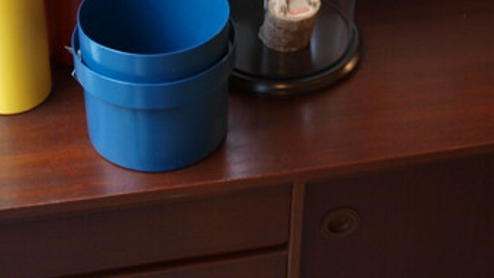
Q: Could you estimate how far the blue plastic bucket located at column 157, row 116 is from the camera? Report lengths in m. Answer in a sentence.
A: The blue plastic bucket located at column 157, row 116 has a depth from the camera of 2.04 m.
